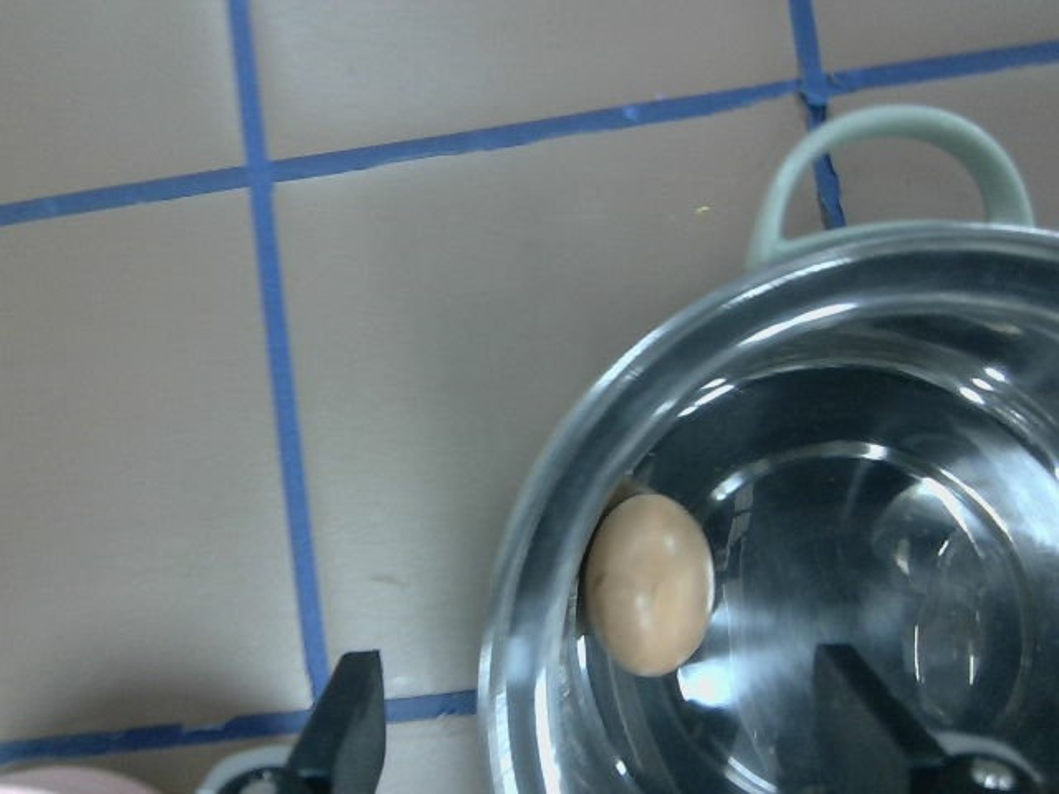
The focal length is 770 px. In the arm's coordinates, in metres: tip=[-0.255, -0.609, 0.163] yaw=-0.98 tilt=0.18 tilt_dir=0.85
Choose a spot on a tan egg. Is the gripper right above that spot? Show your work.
Tan egg: pixel (649, 566)
Going straight down, the gripper lands at: (585, 590)
Gap right in the picture ≈ 0.022 m
Gap up in the picture ≈ 0.008 m
Picture right, in the arm's axes = (cos(yaw), sin(yaw)) = (cos(-0.98), sin(-0.98)) = (0.557, -0.830)
Picture up, in the arm's axes = (-sin(yaw), cos(yaw)) = (0.830, 0.557)
Move = gap right · picture right + gap up · picture up = 0.022 · (0.557, -0.830) + 0.008 · (0.830, 0.557) = (0.019, -0.014) m
Goal = tip + move = (-0.255, -0.609) + (0.019, -0.014) = (-0.236, -0.623) m
Length of the move = √(0.019² + (-0.014)²) = 0.024 m
Lined up (within 0.02 m)? 0.024 ≥ 0.02, so no
